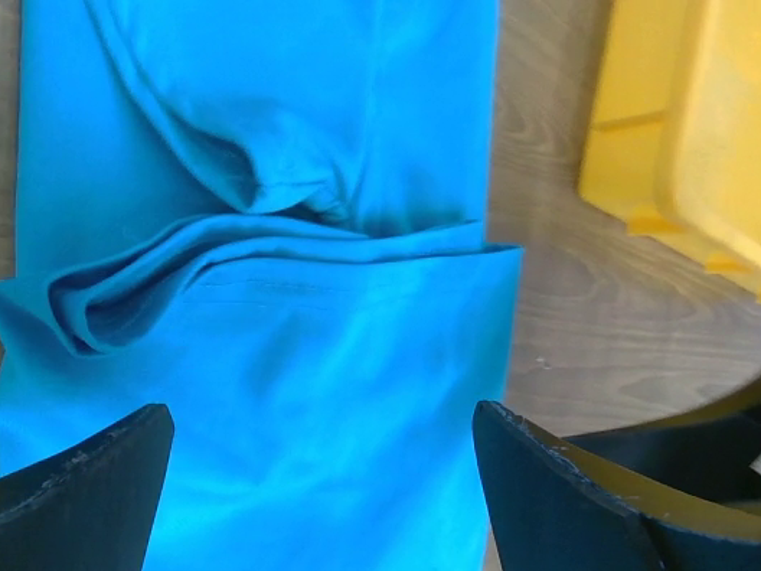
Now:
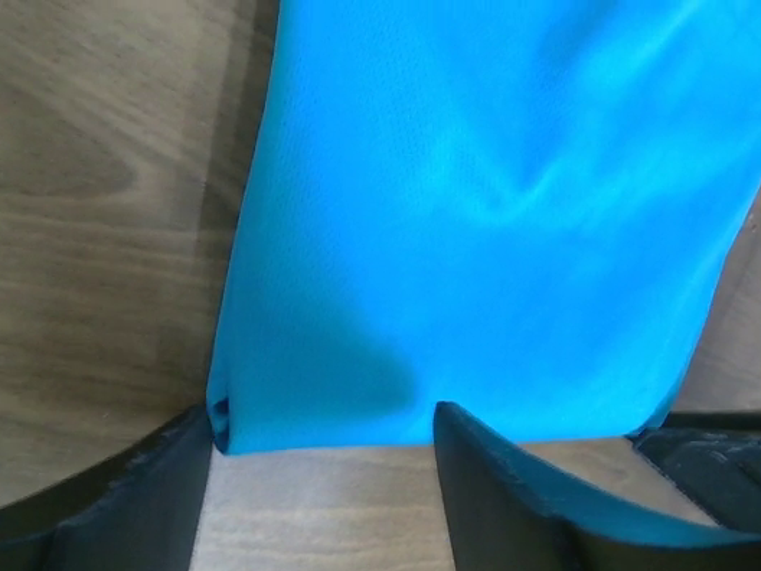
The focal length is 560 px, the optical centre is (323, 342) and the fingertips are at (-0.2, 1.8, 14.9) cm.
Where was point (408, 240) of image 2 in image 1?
[152, 559]
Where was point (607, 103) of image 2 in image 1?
[317, 400]
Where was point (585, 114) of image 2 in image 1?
[301, 414]
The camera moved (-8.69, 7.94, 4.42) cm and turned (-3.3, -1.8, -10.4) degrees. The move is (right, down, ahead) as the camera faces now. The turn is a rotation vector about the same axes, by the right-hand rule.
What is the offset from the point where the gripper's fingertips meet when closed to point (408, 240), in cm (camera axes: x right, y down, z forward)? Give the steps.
Match in image 1: (152, 559)
Lens distortion: small
With the camera's turn undone = (152, 559) rotated by (3.3, 1.8, 10.4) degrees = (142, 489)
Disparity in x = 142 − 408 = -266 px
Pixels from centre = 142 − 323 = -181 px
Depth = (focal length × move right − pixels from centre × move ahead) ÷ disparity = (560 × (-8.69) − (-181) × 4.42) ÷ (-266) = (-4866.4 − (-800.02)) ÷ (-266) = -4066.38 ÷ (-266) = 15.3 cm
Right of the camera = (x − centre x) × depth ÷ focal length = (408 − 323) × 15.3 ÷ 560 = 2.3 cm
Down from the camera = (y − centre y) × depth ÷ focal length = (240 − 342) × 15.3 ÷ 560 = -2.8 cm
Offset = (right, down, depth) − fingertips = (2.3, -2.8, 15.3) − (-0.2, 1.8, 14.9) = (2.5, -4.6, 0.4) cm
Between the fingers? no
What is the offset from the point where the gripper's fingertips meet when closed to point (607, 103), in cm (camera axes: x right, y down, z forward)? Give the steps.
Match in image 1: (317, 400)
Lens distortion: small
With the camera's turn undone = (317, 400) rotated by (3.3, 1.8, 10.4) degrees = (327, 367)
Disparity in x = 327 − 607 = -280 px
Pixels from centre = 327 − 323 = 4 px
Depth = (focal length × move right − pixels from centre × move ahead) ÷ disparity = (560 × (-8.69) − 4 × 4.42) ÷ (-280) = (-4866.4 − 17.68) ÷ (-280) = -4884.08 ÷ (-280) = 17.4 cm
Right of the camera = (x − centre x) × depth ÷ focal length = (607 − 323) × 17.4 ÷ 560 = 8.8 cm
Down from the camera = (y − centre y) × depth ÷ focal length = (103 − 342) × 17.4 ÷ 560 = -7.4 cm
Offset = (right, down, depth) − fingertips = (8.8, -7.4, 17.4) − (-0.2, 1.8, 14.9) = (9.0, -9.2, 2.5) cm
Between the fingers? no
